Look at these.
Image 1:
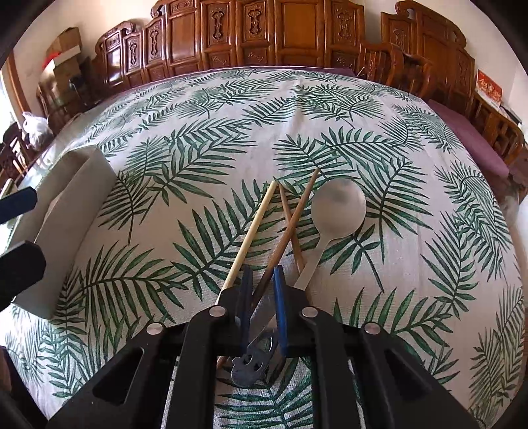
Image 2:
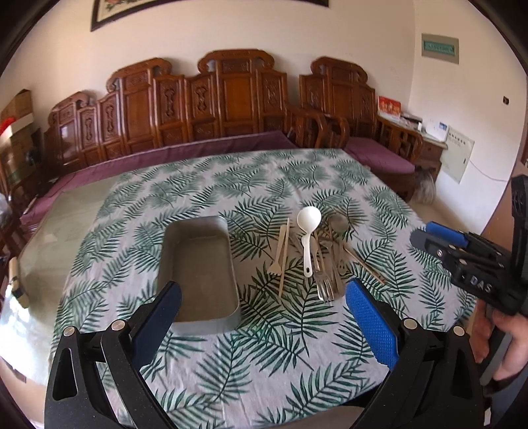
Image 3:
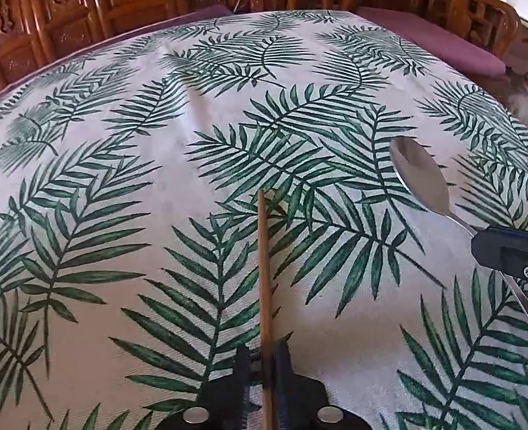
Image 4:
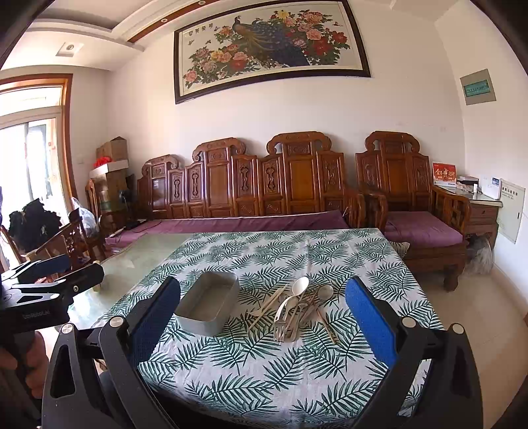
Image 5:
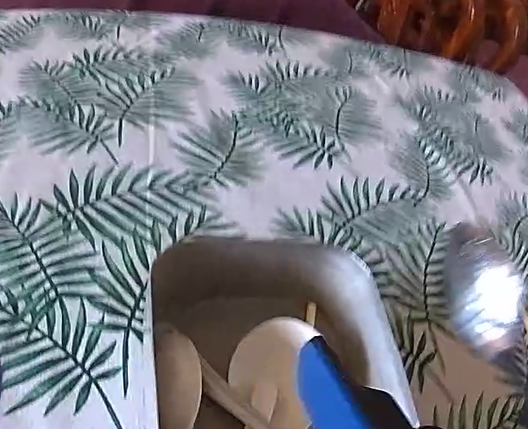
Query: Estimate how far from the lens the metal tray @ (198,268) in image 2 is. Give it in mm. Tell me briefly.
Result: Roughly 350 millimetres.
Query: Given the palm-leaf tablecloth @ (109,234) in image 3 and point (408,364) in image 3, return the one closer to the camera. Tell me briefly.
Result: That's point (408,364) in image 3.
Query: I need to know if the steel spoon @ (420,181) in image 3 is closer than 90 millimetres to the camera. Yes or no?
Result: No
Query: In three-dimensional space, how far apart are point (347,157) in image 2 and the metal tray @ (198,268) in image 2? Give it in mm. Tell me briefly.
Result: It's about 726 millimetres.
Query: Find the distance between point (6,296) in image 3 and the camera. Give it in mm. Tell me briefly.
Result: Roughly 140 millimetres.
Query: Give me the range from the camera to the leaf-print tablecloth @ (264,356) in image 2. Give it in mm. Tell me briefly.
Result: About 237 millimetres from the camera.
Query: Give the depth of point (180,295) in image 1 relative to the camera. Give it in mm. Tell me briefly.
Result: 123 millimetres or so.
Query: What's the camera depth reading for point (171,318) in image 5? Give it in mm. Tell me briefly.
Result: Its depth is about 258 millimetres.
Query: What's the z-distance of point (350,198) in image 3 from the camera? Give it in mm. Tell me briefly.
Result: Approximately 178 millimetres.
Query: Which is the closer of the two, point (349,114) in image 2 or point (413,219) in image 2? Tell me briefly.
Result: Point (413,219) in image 2 is in front.
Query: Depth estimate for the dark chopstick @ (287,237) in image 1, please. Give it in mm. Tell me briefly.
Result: Roughly 141 millimetres.
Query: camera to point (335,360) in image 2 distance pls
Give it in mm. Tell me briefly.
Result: 228 millimetres from the camera.
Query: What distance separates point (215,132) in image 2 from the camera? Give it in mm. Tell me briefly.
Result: 1234 millimetres.
